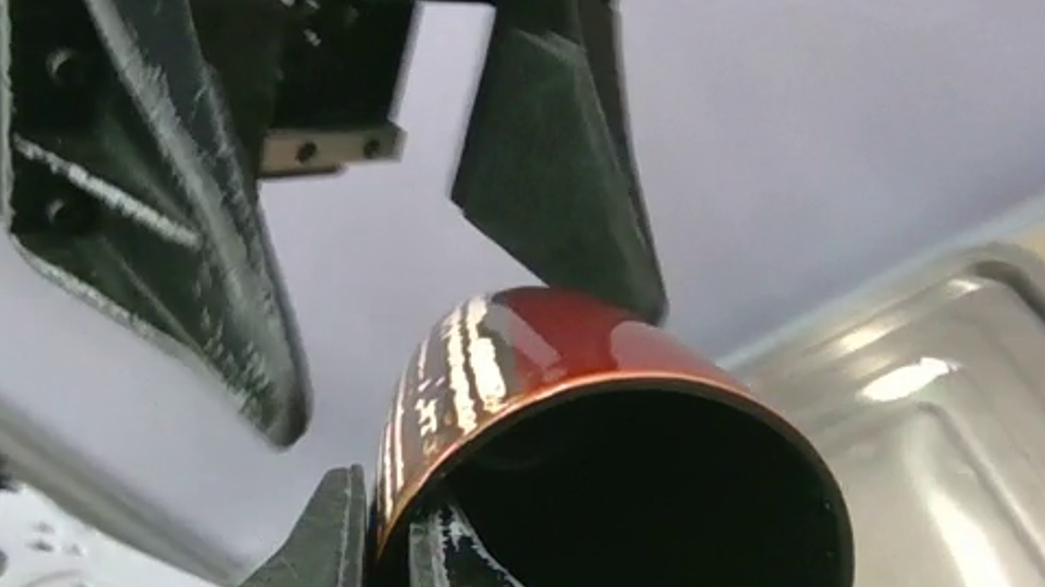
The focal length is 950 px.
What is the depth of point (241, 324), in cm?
15.3
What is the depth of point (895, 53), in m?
0.543
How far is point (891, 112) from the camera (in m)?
0.568
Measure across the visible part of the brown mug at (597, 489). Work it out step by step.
Physical size: about 6.1 cm
Endpoints: (374, 511), (828, 467)
Size in pixels = sqrt((828 - 374)^2 + (511 - 467)^2) = 456 px
